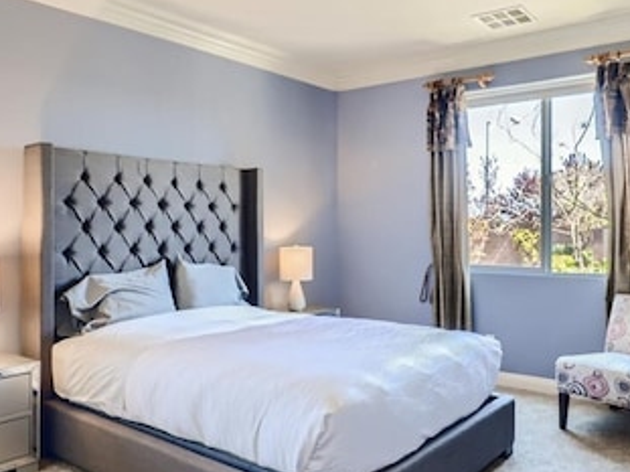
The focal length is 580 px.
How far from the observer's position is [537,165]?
4.58 metres

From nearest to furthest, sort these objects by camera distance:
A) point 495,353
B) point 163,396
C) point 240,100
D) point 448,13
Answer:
point 163,396 < point 495,353 < point 448,13 < point 240,100

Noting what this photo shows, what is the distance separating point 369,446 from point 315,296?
3.32m

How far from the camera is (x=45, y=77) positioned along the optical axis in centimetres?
363

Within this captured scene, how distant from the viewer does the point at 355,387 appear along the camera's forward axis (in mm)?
2229

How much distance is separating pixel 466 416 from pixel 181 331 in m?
1.57

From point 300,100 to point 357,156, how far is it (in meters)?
0.76

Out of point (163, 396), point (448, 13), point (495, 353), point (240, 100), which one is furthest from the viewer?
point (240, 100)

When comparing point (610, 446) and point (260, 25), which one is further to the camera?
point (260, 25)

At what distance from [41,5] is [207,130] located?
4.58 feet

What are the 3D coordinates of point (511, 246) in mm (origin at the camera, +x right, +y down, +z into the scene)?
(1649, 84, 4742)

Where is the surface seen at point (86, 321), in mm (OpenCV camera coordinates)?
(-1318, 494, 3461)

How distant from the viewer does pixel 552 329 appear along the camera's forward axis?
4428mm

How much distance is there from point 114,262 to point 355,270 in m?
2.48

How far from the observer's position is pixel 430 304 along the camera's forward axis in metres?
5.07

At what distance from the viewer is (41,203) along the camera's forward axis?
3373 mm

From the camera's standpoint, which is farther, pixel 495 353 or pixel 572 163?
pixel 572 163

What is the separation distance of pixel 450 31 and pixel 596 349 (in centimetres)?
263

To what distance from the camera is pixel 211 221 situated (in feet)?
14.6

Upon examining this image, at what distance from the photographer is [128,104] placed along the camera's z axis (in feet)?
13.3

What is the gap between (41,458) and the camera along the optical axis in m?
3.29

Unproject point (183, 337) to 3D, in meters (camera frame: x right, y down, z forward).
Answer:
(-0.67, 0.52, 3.05)

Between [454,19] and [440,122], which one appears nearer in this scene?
[454,19]
